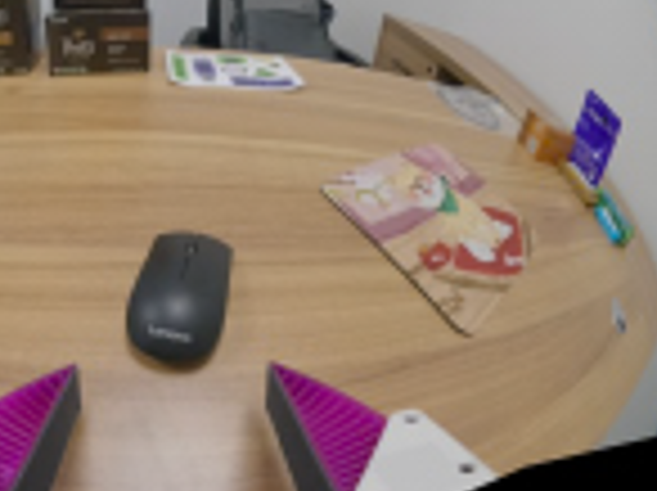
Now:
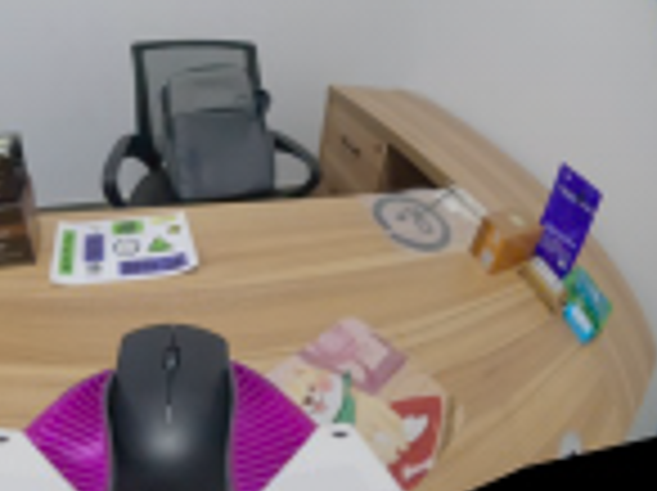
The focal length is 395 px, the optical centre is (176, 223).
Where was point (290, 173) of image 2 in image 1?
hidden
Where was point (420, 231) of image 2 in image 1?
[476, 114]
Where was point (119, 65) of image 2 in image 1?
out of view
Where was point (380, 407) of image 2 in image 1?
[474, 207]
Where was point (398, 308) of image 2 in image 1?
[469, 151]
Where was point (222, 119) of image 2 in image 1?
[290, 21]
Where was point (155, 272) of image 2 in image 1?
[264, 86]
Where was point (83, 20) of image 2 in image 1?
out of view
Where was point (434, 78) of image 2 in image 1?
[478, 27]
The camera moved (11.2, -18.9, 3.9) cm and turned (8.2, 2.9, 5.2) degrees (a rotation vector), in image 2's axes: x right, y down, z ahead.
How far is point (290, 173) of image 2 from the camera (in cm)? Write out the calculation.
Same point in image 1: hidden, so can't triangulate
Depth by eye ≈ 186.5 cm
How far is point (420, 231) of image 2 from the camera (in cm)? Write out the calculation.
Same point in image 1: (476, 114)
Lens distortion: too large to triangulate
Depth by eye ≈ 58.6 cm
